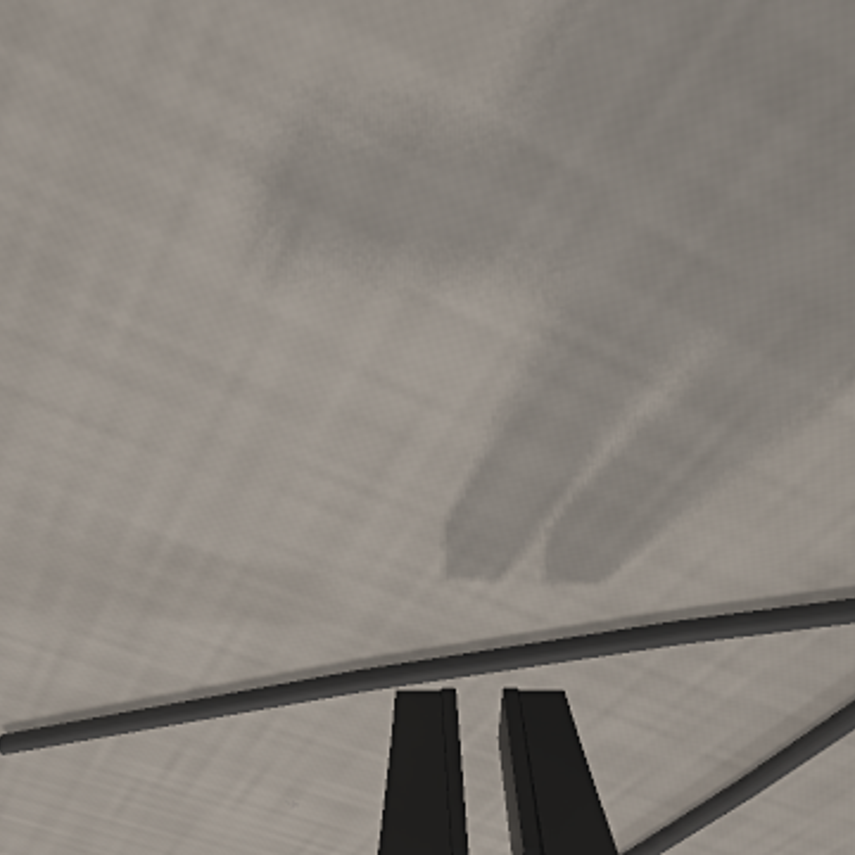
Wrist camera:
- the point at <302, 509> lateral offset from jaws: 2.1 centimetres left
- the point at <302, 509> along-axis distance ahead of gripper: 1.5 centimetres
